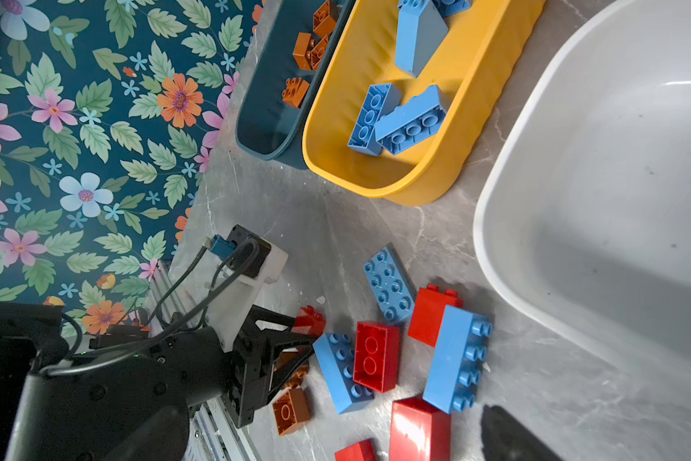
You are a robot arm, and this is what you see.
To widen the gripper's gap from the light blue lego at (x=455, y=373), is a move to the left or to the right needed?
left
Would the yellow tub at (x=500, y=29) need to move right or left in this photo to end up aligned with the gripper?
left
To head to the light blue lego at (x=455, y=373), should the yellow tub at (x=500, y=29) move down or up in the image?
down
